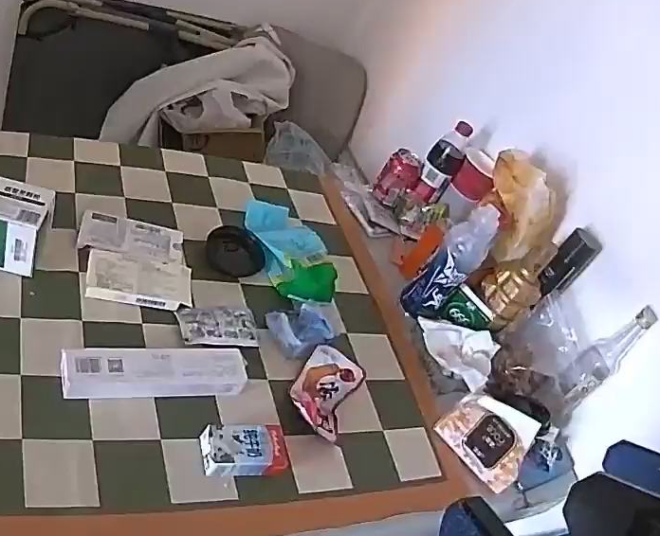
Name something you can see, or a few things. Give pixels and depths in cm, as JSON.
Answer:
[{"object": "green-white box", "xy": [12, 228], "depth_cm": 61.0}, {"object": "small milk carton", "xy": [244, 451], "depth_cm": 63.6}, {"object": "blister pack", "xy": [214, 323], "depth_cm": 76.9}, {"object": "long white box", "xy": [153, 372], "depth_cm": 64.8}, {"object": "red snack pouch", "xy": [326, 389], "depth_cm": 75.0}, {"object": "black round lid", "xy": [231, 249], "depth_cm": 87.2}]

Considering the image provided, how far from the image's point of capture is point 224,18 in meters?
1.48

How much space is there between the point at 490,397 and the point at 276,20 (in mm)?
1166

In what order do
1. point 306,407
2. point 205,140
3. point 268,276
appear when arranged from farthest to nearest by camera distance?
point 205,140
point 268,276
point 306,407

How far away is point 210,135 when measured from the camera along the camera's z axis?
4.538 feet

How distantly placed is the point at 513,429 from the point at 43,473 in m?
0.64

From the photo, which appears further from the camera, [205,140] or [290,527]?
[205,140]

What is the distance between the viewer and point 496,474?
0.79 m

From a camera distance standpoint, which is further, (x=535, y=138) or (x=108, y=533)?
(x=535, y=138)

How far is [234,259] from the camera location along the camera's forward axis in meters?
0.86

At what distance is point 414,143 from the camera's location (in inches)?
51.70

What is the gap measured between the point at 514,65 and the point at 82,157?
0.80m

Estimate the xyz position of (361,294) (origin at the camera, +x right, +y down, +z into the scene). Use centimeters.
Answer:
(5.3, 4.4, 95.9)

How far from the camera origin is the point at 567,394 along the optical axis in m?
0.86

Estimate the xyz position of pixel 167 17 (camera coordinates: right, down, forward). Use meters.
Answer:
(-0.400, -0.678, 1.404)

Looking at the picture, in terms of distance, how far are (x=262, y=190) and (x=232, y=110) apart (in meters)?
0.42

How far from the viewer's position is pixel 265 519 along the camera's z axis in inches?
23.86

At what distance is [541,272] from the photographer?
2.952 feet
